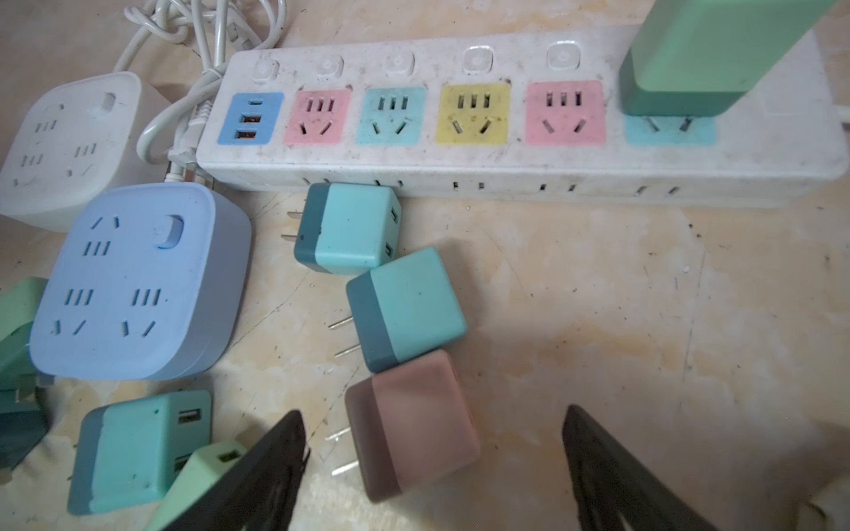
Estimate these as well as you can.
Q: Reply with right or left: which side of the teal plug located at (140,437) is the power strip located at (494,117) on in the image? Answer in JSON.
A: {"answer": "right"}
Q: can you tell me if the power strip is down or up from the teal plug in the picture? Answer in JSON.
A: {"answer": "up"}
